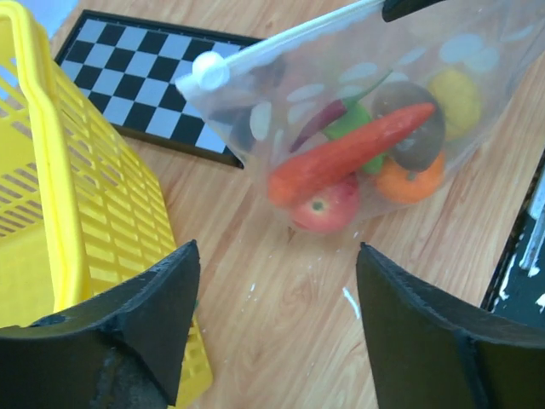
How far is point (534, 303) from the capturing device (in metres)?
0.337

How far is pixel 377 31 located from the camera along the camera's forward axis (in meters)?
0.191

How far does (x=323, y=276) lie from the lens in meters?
0.387

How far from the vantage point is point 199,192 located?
17.69 inches

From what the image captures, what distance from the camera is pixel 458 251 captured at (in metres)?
0.366

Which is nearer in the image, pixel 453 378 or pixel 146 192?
pixel 453 378

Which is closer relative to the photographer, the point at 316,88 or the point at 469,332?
the point at 469,332

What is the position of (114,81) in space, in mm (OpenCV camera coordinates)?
(-206, -161, 485)

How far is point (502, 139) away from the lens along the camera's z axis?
39.0 cm

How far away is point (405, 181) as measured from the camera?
323 mm

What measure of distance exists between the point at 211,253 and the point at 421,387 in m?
0.360

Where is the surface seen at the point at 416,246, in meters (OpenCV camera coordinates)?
(0.149, 0.043, 0.376)

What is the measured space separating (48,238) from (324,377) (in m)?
0.281

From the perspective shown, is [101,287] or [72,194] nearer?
[72,194]

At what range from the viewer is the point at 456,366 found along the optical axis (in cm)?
6.1

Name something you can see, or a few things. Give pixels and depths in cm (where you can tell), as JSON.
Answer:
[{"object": "lemon", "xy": [456, 99]}, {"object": "tomato", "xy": [327, 209], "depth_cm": 31.8}, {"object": "carrot", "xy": [348, 153], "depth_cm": 26.4}, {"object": "green pepper", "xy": [350, 121]}, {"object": "brown ball", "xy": [421, 141]}]

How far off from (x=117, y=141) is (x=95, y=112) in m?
0.037

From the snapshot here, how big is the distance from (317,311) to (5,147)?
1.120 feet
